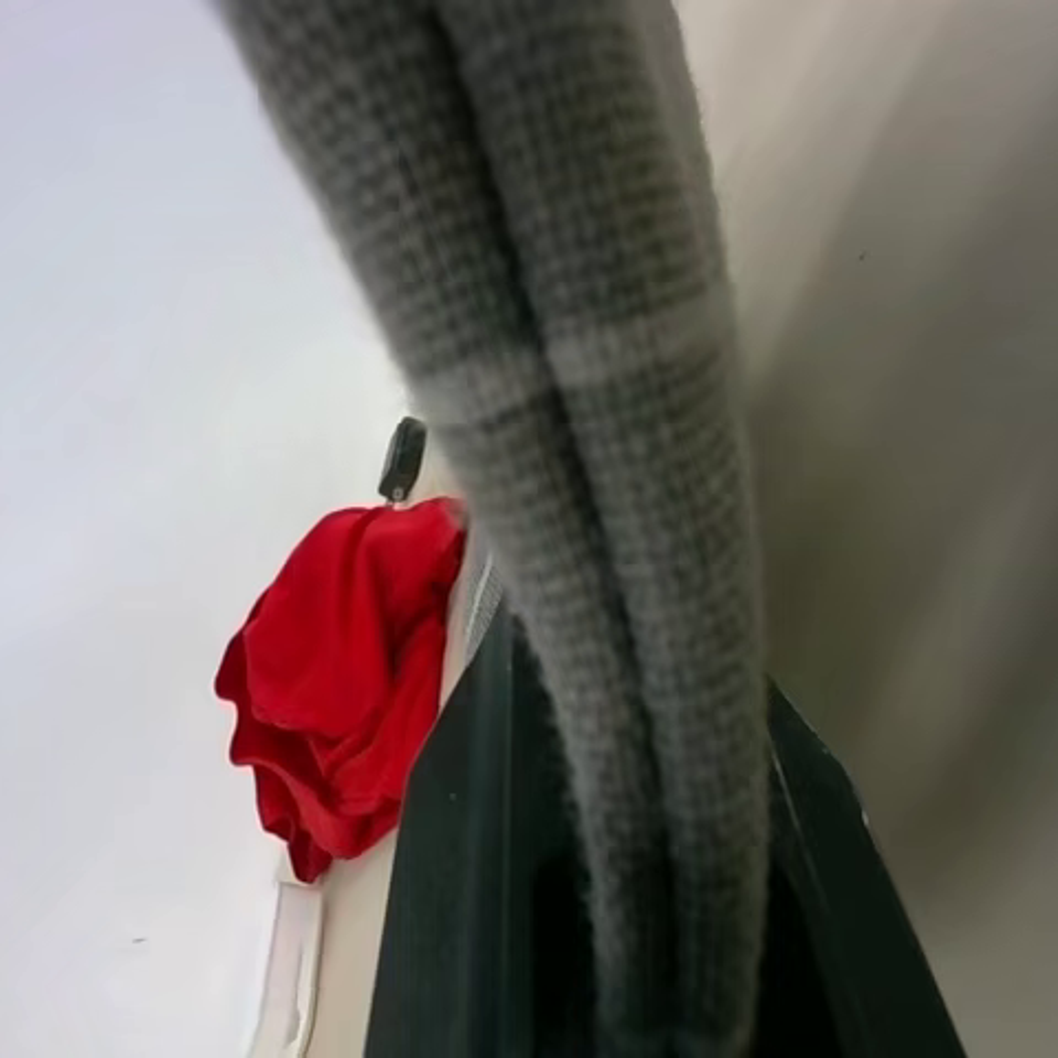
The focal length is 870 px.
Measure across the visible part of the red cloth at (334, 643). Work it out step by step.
True size ~ 19.4 cm
Endpoints: (298, 875), (355, 509)
Size in pixels = sqrt((355 - 298)**2 + (875 - 509)**2) = 370 px
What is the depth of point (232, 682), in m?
0.44
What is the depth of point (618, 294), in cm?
5.4
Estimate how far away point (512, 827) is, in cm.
6.0
